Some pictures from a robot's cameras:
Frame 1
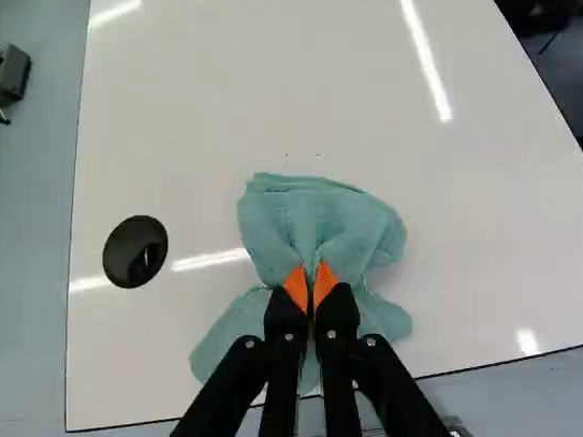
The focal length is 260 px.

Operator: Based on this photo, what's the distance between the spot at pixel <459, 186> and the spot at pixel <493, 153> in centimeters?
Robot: 5.1
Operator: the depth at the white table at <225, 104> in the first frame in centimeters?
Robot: 33.8
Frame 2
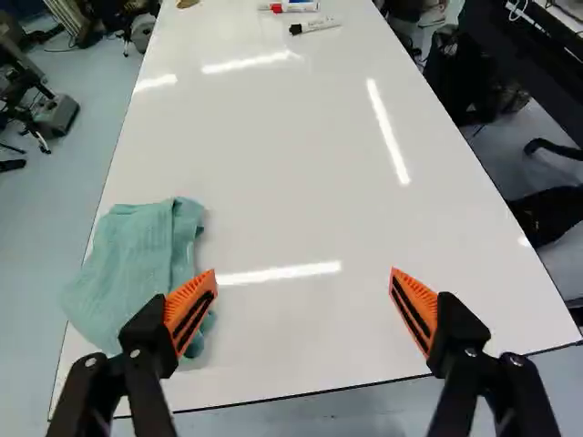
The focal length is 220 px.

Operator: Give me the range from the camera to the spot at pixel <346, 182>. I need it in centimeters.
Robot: 30.6
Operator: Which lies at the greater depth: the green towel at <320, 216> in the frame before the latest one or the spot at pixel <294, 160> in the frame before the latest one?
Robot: spot at pixel <294, 160> in the frame before the latest one
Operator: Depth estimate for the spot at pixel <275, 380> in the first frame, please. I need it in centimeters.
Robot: 10.3
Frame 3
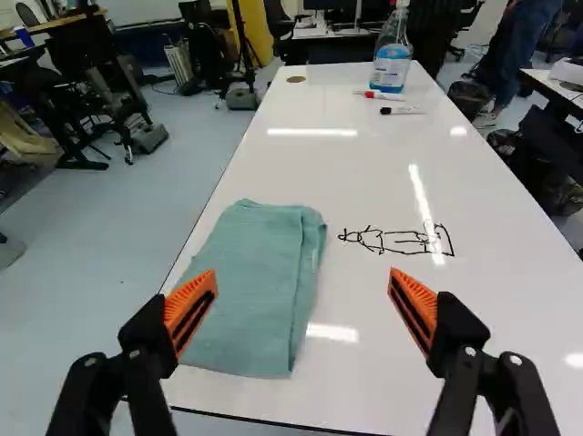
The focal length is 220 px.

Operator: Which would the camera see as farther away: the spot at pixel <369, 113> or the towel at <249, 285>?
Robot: spot at pixel <369, 113>
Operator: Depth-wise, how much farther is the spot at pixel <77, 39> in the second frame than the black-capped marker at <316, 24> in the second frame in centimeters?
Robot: 183.0
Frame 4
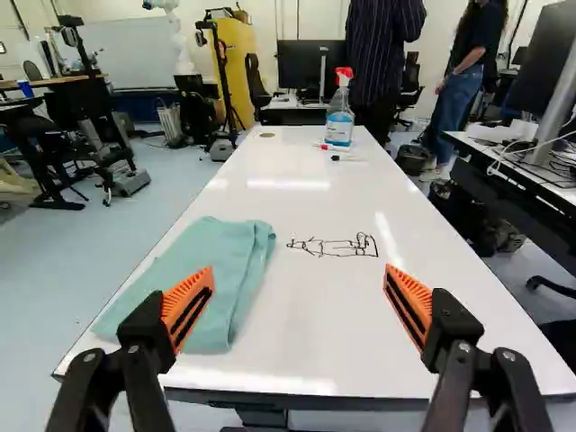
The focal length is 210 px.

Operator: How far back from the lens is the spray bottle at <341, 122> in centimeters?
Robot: 79.5
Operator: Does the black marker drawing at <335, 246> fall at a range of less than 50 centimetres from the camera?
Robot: Yes.
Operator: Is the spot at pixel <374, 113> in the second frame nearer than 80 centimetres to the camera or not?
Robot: Yes.
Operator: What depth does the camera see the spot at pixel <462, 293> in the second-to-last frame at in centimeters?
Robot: 25.9
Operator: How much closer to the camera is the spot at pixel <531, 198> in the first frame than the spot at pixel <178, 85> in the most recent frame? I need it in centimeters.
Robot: 251.7
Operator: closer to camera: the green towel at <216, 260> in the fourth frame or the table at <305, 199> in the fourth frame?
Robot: green towel
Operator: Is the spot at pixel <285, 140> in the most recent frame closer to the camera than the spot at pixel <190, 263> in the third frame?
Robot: No.
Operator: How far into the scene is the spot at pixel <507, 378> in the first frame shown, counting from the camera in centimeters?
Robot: 78.0
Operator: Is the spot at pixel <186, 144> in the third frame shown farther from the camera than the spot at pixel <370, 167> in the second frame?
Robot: Yes.
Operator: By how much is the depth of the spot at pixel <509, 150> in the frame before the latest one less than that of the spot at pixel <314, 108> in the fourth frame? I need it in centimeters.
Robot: 77.3
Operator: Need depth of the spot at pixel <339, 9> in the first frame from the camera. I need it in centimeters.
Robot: 34.8
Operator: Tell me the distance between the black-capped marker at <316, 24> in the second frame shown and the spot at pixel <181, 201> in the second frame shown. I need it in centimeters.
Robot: 50.8
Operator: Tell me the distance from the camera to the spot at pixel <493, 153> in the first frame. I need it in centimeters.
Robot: 24.2
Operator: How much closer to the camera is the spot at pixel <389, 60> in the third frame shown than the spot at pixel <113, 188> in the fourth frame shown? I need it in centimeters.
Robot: 144.5
